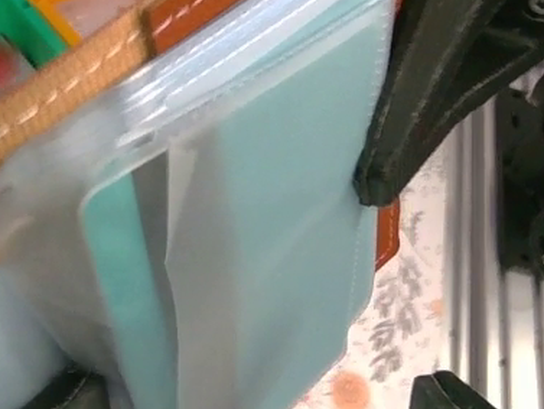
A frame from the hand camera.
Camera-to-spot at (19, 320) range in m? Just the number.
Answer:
0.076
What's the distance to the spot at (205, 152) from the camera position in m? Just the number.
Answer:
0.076
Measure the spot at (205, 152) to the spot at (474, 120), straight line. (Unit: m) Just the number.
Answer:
0.573
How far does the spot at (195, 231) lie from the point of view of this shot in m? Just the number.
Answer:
0.082
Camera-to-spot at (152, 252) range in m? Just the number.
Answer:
0.077
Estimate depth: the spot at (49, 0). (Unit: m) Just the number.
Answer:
0.500
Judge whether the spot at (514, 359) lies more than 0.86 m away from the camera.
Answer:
no
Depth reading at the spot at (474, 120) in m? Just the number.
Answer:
0.607
